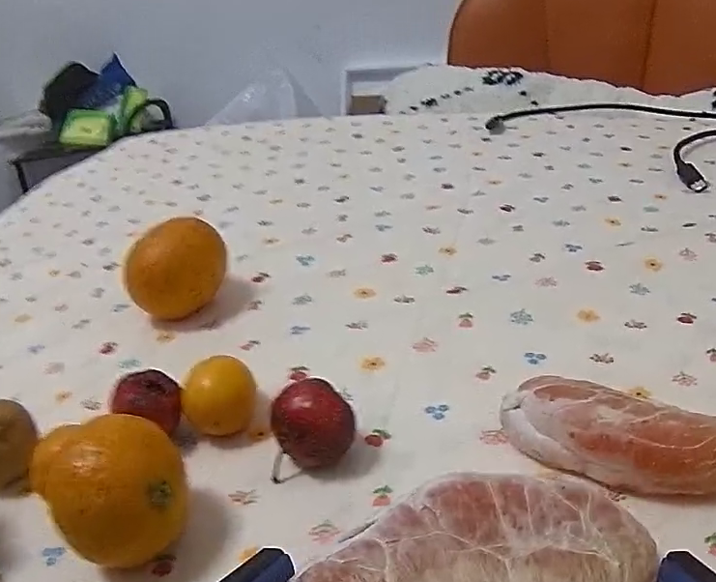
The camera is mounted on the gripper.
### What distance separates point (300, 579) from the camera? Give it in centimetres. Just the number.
13.2

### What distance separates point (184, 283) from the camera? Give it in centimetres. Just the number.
28.2

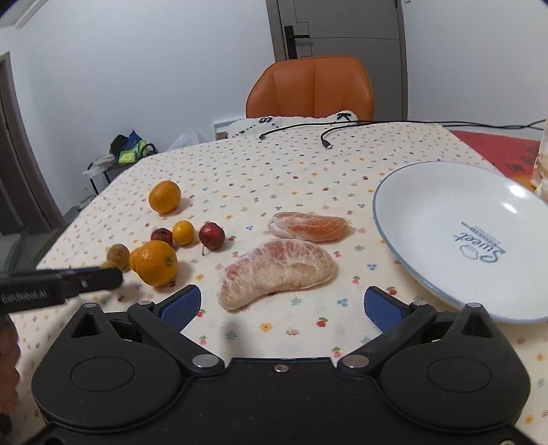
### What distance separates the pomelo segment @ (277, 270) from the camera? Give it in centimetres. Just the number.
18.9

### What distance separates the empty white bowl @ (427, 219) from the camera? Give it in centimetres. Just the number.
21.8

